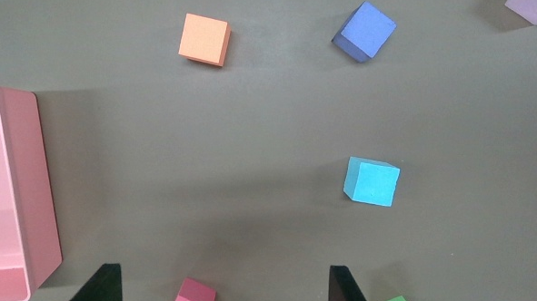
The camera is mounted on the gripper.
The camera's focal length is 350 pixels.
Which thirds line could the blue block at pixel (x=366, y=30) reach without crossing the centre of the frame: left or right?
Right

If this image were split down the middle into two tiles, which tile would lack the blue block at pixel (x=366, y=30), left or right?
Left

